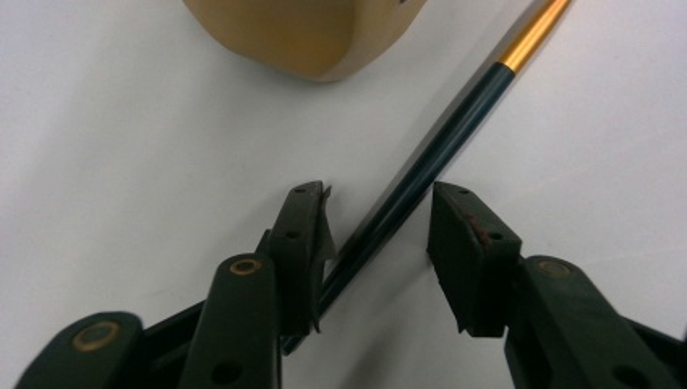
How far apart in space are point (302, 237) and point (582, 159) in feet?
0.292

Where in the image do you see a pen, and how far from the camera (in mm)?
(441, 154), 103 mm

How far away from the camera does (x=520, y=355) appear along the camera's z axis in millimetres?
60

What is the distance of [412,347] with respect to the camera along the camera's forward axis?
0.111 m

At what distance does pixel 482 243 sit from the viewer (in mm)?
67

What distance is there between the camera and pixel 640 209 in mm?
106

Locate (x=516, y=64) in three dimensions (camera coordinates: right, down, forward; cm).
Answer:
(5.0, -3.8, 10.1)

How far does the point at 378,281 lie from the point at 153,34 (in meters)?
0.101

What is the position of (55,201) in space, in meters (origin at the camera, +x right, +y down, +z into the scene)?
(-0.090, 0.002, 0.109)

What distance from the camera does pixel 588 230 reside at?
0.107 meters

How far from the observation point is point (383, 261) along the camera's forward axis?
0.357ft

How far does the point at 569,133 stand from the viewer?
0.105 meters

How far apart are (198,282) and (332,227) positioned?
0.150 ft

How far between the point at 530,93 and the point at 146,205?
12.1cm

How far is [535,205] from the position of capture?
0.107 metres
